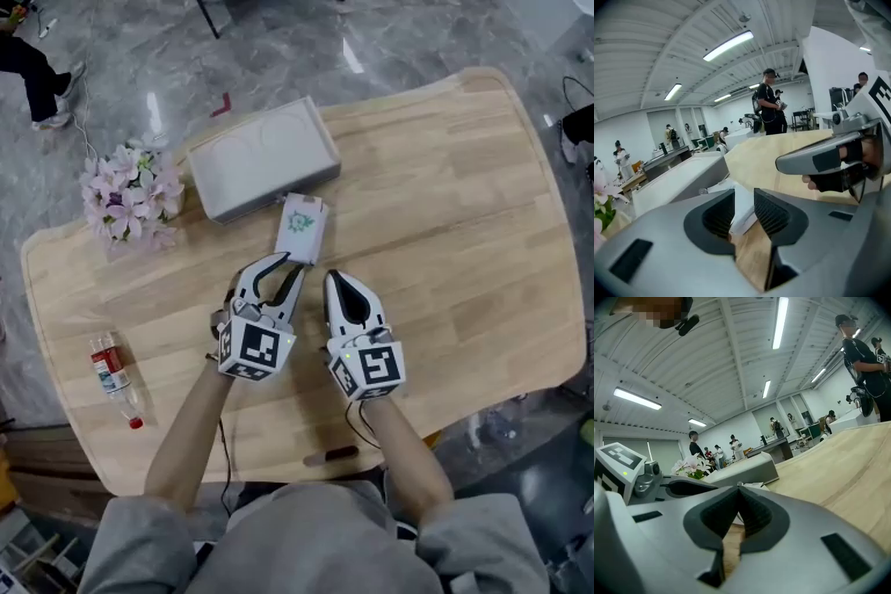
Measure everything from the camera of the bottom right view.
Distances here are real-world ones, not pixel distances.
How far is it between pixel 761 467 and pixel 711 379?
2645mm

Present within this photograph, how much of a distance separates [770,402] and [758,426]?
4.858 ft

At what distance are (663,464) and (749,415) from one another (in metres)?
4.598

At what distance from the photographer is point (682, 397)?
2007 millimetres

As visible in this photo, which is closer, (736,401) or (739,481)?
(739,481)

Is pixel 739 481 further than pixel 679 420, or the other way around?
pixel 679 420

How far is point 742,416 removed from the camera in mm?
4437

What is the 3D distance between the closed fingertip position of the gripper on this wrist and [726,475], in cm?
17.3

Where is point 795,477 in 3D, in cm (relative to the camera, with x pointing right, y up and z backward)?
(14.9, -9.1, -22.2)

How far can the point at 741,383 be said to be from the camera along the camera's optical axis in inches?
92.95

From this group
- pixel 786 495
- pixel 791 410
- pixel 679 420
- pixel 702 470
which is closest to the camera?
pixel 786 495

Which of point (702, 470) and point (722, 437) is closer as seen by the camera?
point (702, 470)

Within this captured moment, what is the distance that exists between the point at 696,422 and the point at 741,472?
3.537 meters

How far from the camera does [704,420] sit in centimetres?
395.6

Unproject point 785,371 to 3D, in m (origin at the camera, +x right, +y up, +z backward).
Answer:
(1.656, 2.821, -2.565)

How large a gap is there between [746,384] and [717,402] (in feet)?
4.202

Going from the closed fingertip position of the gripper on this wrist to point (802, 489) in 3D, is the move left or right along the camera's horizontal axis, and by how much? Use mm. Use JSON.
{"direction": "right", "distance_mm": 145}

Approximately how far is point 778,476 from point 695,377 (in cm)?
255.4

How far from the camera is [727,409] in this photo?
401.2 cm

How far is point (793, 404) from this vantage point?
13.997 feet

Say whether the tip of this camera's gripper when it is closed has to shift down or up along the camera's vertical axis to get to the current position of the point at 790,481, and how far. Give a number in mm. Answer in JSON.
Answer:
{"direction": "down", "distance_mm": 46}

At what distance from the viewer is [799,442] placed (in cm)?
282.9

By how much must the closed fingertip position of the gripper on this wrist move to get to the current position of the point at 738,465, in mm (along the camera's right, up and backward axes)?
(-4, -28, -228)

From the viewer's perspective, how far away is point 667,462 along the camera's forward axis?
3.010 meters

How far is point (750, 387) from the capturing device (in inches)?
117.56

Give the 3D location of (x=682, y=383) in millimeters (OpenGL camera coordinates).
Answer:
(-1447, 1513, -1598)

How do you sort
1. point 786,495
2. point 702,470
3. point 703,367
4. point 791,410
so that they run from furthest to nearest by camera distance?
point 791,410 → point 703,367 → point 702,470 → point 786,495
